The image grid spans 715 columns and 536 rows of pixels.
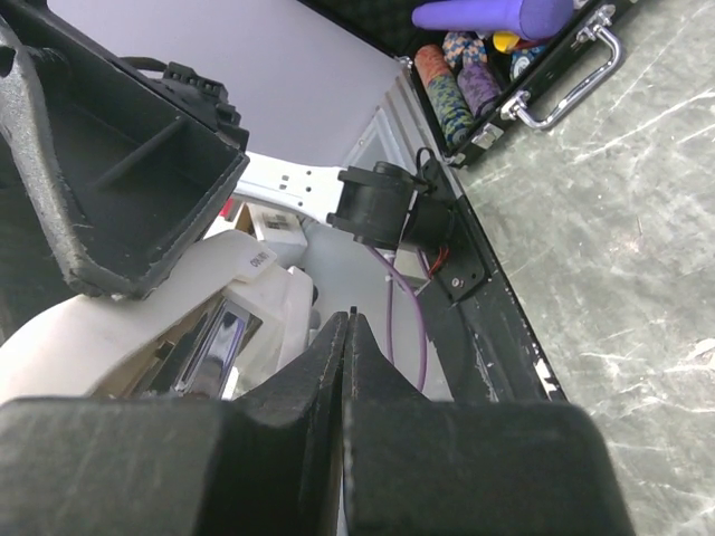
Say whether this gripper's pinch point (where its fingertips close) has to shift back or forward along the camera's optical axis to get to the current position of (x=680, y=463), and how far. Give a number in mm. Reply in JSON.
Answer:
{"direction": "forward", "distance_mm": 152}

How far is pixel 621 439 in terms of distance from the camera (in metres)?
0.34

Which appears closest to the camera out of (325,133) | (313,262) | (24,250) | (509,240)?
(24,250)

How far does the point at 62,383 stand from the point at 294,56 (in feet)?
2.15

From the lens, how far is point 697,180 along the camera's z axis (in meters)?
0.33

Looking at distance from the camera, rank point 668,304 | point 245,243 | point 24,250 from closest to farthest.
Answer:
point 24,250, point 245,243, point 668,304

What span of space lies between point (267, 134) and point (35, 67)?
2.075 ft

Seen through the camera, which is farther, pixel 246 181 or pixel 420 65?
pixel 420 65

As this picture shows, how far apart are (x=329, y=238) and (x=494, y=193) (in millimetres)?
370

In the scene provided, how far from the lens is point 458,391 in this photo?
475 millimetres

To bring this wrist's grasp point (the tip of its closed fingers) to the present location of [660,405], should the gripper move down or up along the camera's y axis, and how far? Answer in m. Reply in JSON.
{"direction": "down", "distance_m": 0.084}

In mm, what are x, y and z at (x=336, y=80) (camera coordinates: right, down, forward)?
(-45, -288, 682)

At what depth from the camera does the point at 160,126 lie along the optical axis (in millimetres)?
137

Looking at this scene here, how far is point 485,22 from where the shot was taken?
46.5cm

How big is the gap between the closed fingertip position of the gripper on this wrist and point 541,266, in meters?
0.33

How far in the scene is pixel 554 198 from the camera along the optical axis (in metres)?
0.43

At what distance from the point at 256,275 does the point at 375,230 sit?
32.8cm

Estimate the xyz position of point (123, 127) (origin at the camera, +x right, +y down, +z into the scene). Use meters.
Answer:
(-0.076, -0.043, 0.136)

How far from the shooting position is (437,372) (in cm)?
50.8

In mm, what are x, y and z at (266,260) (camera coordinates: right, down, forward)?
(-31, -2, 138)

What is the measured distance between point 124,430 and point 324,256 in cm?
77.0

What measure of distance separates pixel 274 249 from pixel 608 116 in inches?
23.35

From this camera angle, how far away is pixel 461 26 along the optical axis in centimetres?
50.4

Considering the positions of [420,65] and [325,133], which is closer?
[420,65]

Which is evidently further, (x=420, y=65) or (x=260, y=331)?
(x=420, y=65)

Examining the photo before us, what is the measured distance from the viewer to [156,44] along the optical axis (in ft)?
1.91

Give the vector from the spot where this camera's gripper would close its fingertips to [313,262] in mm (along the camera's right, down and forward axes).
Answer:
(-93, -23, 681)
